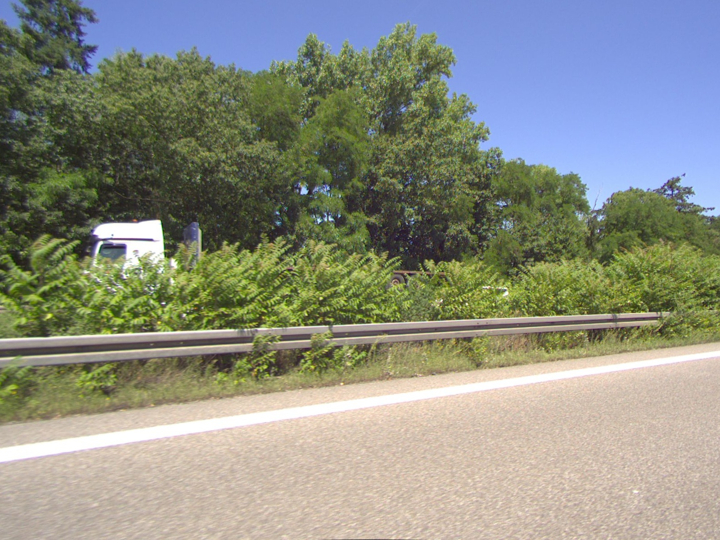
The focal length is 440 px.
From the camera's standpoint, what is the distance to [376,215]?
122 feet

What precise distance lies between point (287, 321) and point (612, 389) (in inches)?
181

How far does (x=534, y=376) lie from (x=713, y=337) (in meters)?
7.91

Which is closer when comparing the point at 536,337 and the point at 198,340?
the point at 198,340

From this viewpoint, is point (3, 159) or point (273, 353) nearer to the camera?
point (273, 353)

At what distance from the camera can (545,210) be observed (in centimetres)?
5724

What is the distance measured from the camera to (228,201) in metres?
30.1

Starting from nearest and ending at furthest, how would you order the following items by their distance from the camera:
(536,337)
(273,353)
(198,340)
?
(198,340), (273,353), (536,337)

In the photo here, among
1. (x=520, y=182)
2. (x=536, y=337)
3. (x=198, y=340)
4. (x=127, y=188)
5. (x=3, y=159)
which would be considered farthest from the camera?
(x=520, y=182)

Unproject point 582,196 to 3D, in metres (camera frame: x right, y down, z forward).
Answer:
(28.16, -8.91, 55.18)

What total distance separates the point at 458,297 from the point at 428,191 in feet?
118

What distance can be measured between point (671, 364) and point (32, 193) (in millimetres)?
29609

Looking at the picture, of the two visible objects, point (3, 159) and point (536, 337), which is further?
point (3, 159)

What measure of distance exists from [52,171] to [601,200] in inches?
2970

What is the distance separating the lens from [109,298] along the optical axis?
6779 mm

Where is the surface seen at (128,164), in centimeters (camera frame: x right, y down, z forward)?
(-1585, -696, 3096)

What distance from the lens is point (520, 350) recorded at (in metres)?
8.25

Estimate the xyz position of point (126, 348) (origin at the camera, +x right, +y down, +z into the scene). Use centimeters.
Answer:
(-274, 88, 530)

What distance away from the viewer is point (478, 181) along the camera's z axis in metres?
41.9

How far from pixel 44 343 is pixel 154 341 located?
1071mm

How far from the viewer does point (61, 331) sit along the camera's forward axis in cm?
572

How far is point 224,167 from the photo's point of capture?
25938 millimetres

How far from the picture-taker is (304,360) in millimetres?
6742
